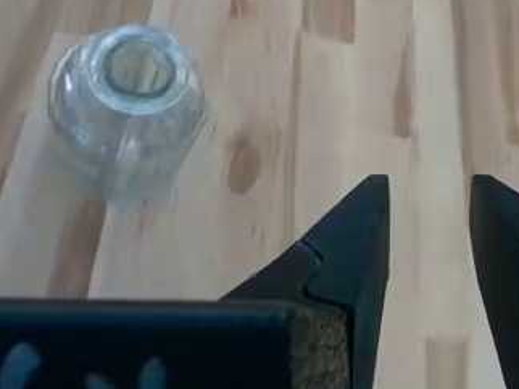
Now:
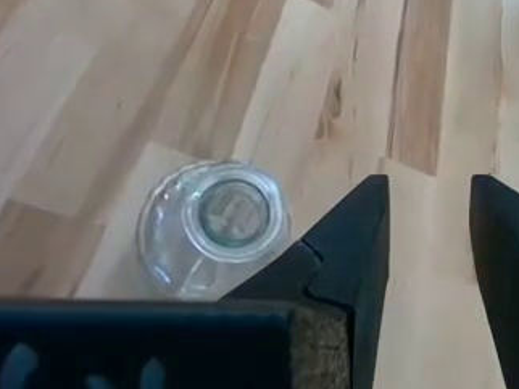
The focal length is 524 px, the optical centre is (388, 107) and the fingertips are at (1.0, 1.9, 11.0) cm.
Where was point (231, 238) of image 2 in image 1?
[141, 91]
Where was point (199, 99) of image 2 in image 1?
out of view
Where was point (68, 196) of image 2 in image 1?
out of view
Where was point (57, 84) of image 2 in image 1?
out of view
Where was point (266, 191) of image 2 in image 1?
[168, 47]
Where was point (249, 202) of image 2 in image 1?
[153, 59]
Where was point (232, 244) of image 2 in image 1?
[144, 97]
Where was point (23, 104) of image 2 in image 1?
out of view
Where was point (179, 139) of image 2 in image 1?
[87, 26]
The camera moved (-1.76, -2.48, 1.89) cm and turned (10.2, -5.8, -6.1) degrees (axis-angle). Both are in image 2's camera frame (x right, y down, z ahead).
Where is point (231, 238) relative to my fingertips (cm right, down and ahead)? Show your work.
Match in image 1: (141, 91)
Lens distortion: small
With the camera's turn undone = (141, 91) rotated by (-10.2, 5.8, 6.1) degrees = (200, 161)
Disparity in y = 161 - 238 = -77 px
Pixels from centre = 161 - 107 = 54 px
Depth = (focal length · move down - pixels from centre · move ahead) / disparity = (524 · (-2.48) - 54 · 1.89) / (-77) = (-1299.52 - 102.06) / (-77) = -1401.58 / (-77) = 18.2 cm
Right of the camera = (x - centre x) · depth / focal length = (231 - 388) · 18.2 / 524 = -5.5 cm
Down from the camera = (y - centre y) · depth / focal length = (238 - 107) · 18.2 / 524 = 4.5 cm
Offset = (right, down, depth) - fingertips = (-5.5, 4.5, 18.2) - (1.0, 1.9, 11.0) = (-6.5, 2.6, 7.2) cm
Would closing now pinch that exact spot? no
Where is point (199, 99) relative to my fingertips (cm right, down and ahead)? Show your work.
Match in image 1: out of view, so can't triangulate
Depth ≈ 30.4 cm
Right of the camera = (x - centre x) · depth / focal length = (199 - 388) · 30.4 / 524 = -11.0 cm
Down from the camera = (y - centre y) · depth / focal length = (99 - 107) · 30.4 / 524 = -0.5 cm
Offset = (right, down, depth) - fingertips = (-11.0, -0.5, 30.4) - (1.0, 1.9, 11.0) = (-12.0, -2.4, 19.4) cm
Would closing now pinch that exact spot? no
